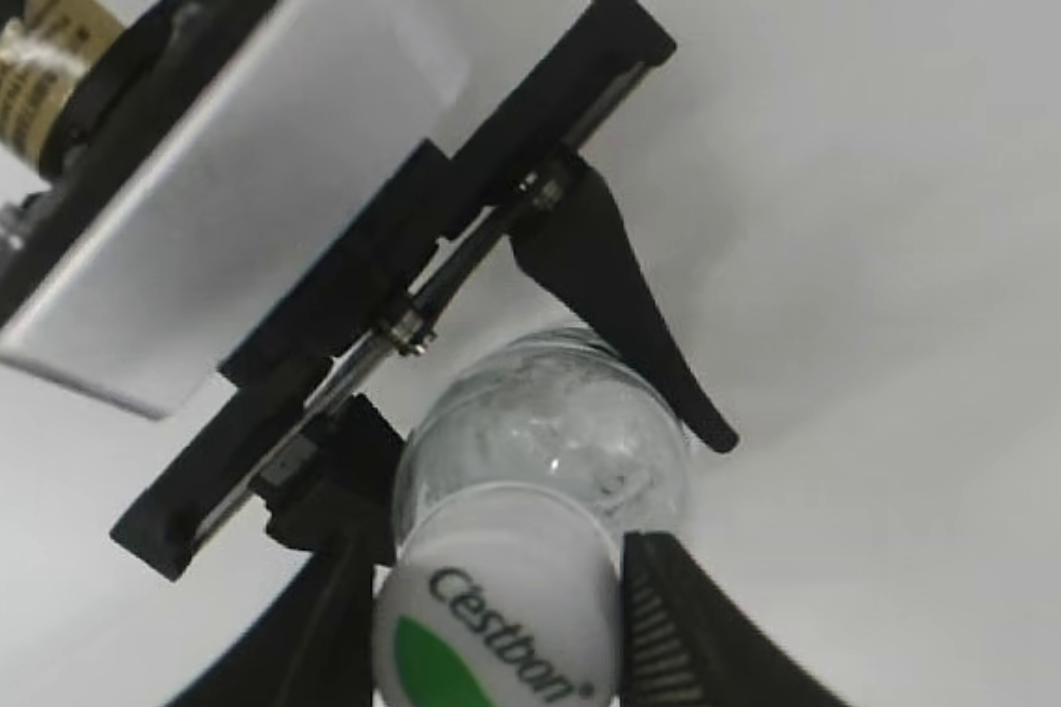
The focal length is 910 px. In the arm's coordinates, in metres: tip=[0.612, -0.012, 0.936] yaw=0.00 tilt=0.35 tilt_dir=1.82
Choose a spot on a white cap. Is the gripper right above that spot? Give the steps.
White cap: pixel (496, 652)
Going straight down, the gripper lands at: (500, 605)
Offset right in the image ≈ -0.001 m
Offset up in the image ≈ -0.004 m
Image right, in the arm's axes = (cos(yaw), sin(yaw)) = (cos(0.00), sin(0.00)) = (1.000, 0.000)
Image up, in the arm's axes = (-sin(yaw), cos(yaw)) = (0.000, 1.000)
Move = offset right · image right + offset up · image up = -0.001 · (1.000, 0.000) + (-0.004) · (0.000, 1.000) = (-0.001, -0.004) m
Goal = tip + move = (0.612, -0.012) + (-0.001, -0.004) = (0.611, -0.016) m
Distance to move = √((-0.001)² + (-0.004)²) = 0.004 m
Lined up (within 0.02 m)? 0.004 < 0.02, so yes
